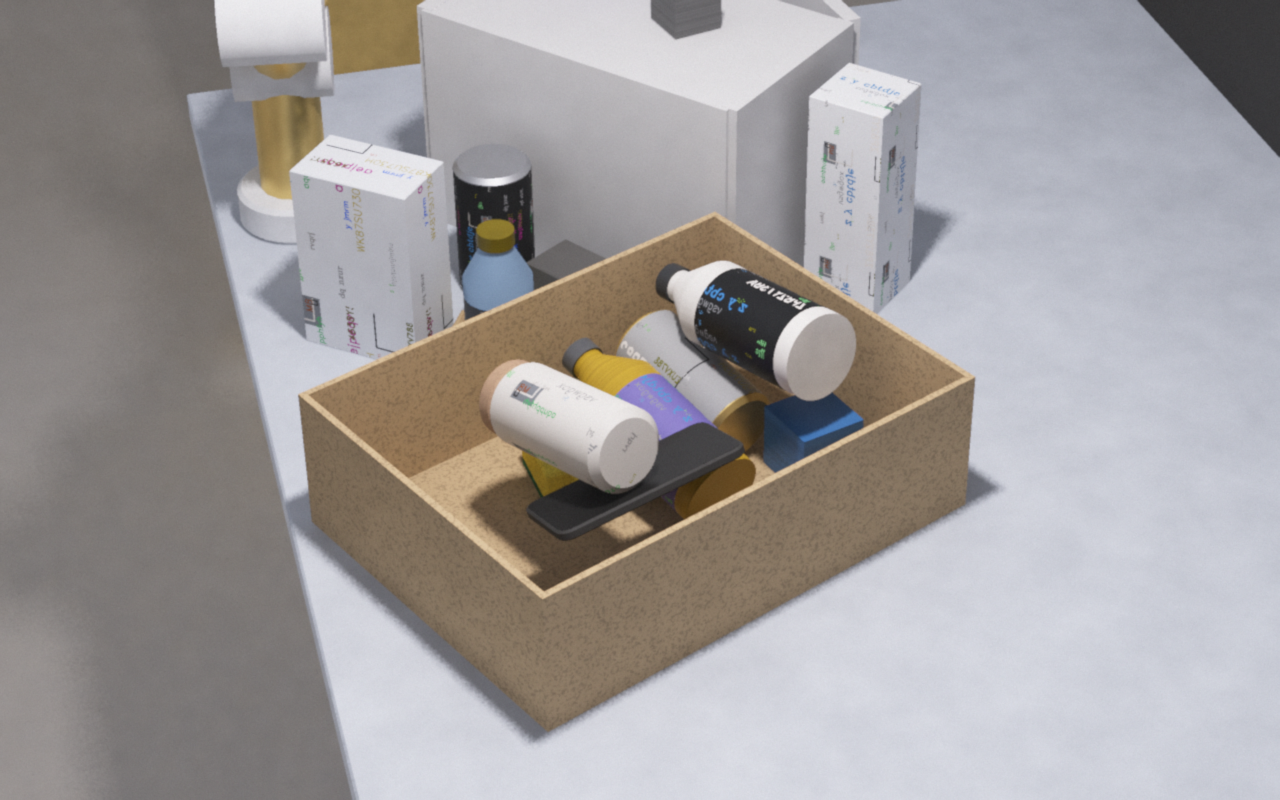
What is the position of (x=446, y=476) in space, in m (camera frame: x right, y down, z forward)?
(-0.151, 0.060, 2.008)

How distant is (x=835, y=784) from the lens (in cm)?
173.4

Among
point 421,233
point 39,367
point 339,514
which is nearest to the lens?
point 339,514

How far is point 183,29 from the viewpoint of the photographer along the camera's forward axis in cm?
463.0

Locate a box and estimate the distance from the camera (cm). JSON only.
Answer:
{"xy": [862, 183], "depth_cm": 211.5}

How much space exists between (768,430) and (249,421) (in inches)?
70.66

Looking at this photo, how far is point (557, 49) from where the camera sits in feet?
7.016

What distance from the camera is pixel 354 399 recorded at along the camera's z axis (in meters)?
1.930

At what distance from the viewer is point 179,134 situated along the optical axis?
432.6 centimetres

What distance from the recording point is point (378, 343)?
2.131m

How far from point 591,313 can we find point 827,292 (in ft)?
0.625

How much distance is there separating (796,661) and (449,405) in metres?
0.356

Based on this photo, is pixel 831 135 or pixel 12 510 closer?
pixel 831 135

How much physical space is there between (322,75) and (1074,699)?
854mm

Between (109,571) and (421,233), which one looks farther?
(109,571)

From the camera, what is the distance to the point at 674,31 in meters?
2.145

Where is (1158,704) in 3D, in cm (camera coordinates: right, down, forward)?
(36.0, 21.2, 179.4)

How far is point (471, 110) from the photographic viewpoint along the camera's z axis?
7.293ft
